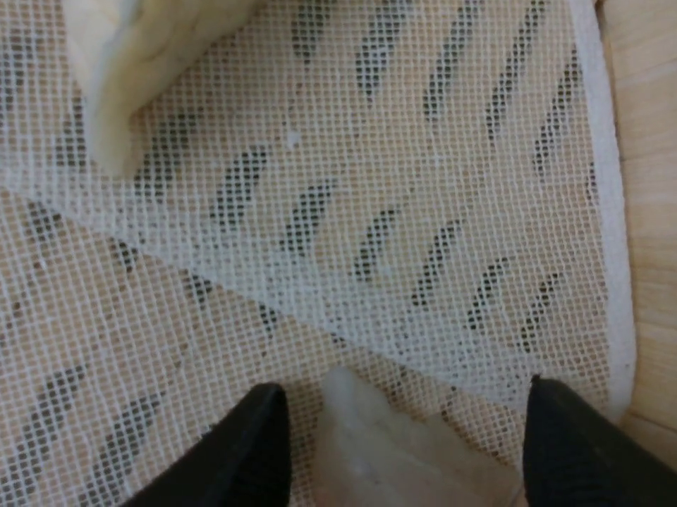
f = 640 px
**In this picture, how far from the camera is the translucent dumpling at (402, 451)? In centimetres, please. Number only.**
12.1

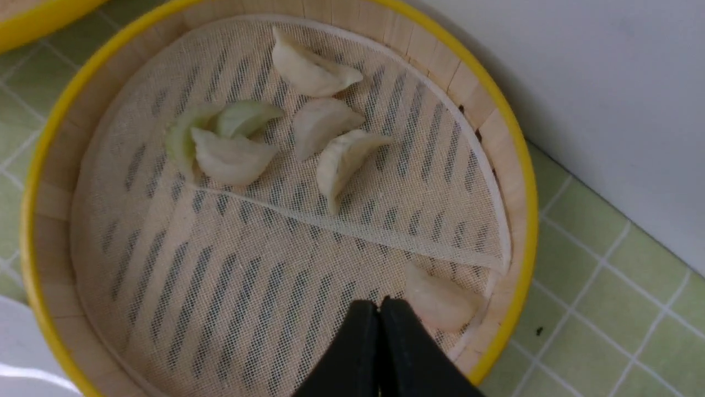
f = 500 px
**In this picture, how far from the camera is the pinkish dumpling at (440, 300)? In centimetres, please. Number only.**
27.3

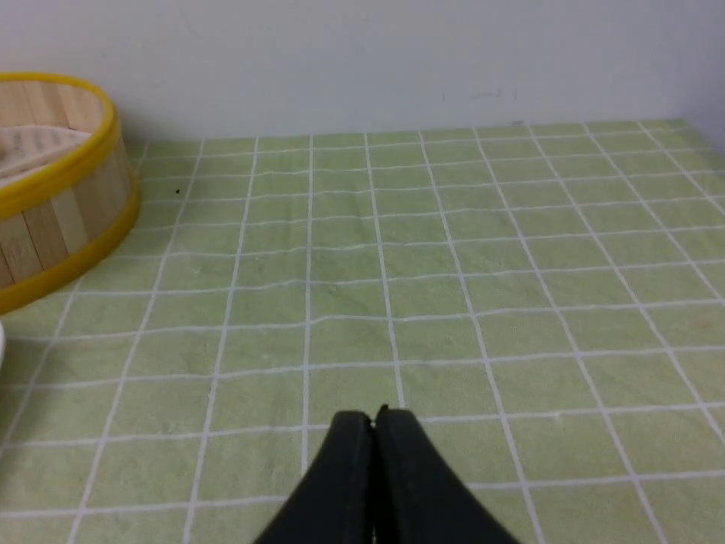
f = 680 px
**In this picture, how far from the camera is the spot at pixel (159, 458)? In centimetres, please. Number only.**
31.3

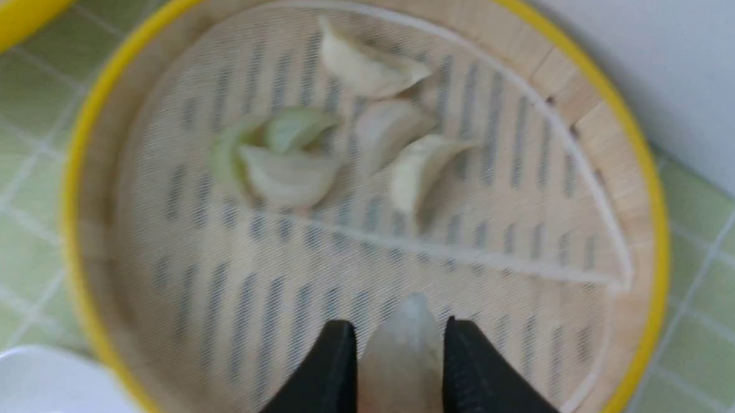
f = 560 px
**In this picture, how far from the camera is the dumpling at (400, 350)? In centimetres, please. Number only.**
11.3

